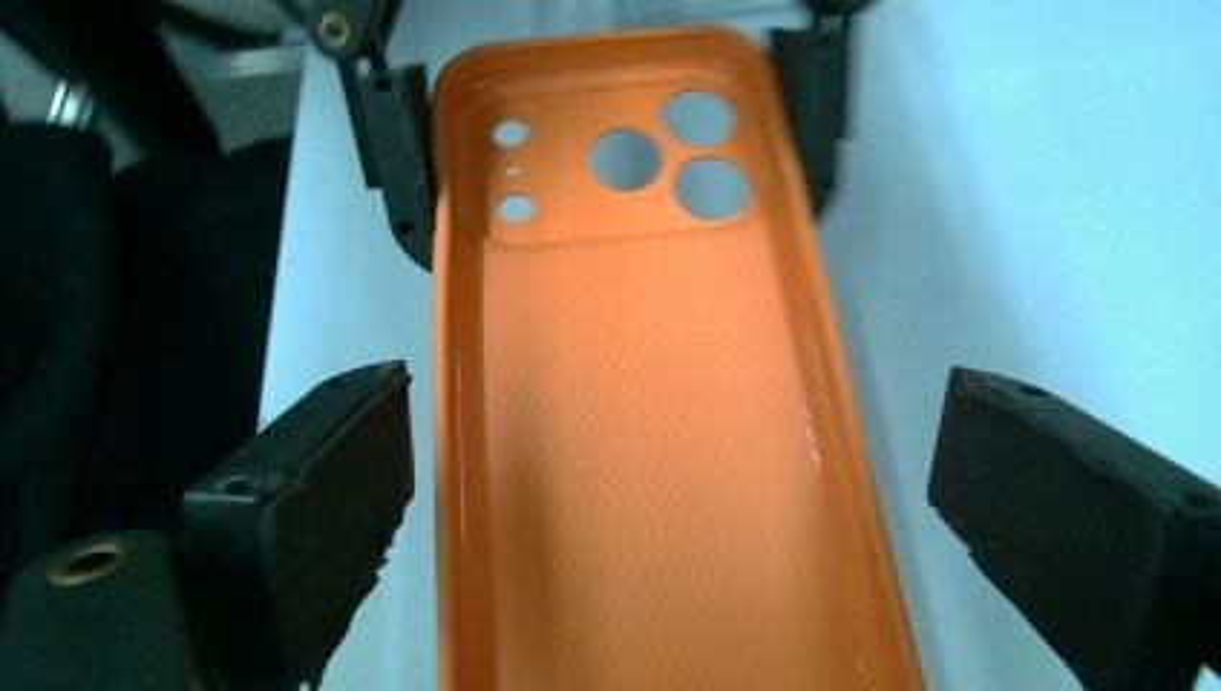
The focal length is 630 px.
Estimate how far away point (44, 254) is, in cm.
24.4
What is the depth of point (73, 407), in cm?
22.7
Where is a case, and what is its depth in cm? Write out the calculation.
Pixel: (649, 390)
Endpoints: (432, 366), (844, 357)
Apparent span = sqrt((844 - 432)^2 + (366 - 357)^2) = 412 px
True span ≈ 7.5 cm
Depth = focal length * true span / apparent span = 630 * 7.5 / 412 = 11.5 cm
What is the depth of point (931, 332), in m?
0.200
